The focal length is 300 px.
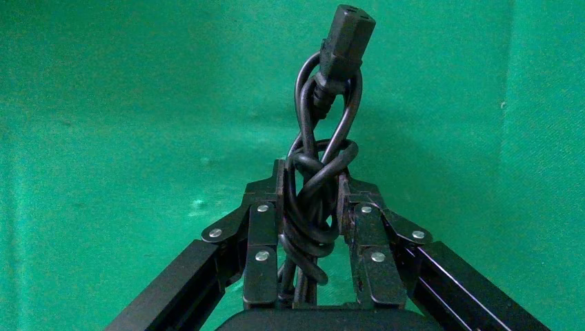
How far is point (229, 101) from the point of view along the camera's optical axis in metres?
0.21

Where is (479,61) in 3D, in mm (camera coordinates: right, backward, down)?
(122, -195, -71)

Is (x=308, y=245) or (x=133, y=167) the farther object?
(x=133, y=167)

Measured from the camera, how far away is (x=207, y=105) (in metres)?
0.21

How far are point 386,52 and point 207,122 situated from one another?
13.0 centimetres

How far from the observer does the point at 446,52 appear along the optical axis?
0.20 m

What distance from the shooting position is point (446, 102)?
0.656 feet

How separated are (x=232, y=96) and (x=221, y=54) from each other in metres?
0.03

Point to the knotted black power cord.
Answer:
(325, 148)

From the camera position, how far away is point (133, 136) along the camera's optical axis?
21.3 cm

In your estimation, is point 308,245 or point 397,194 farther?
point 397,194

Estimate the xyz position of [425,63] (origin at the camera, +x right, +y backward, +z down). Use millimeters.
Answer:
(88, -198, -70)

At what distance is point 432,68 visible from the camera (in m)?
0.20

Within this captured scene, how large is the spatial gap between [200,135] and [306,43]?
9.6cm

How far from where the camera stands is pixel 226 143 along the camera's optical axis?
20.9 centimetres

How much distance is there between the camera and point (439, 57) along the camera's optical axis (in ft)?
0.65

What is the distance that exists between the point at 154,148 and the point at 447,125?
0.20 metres
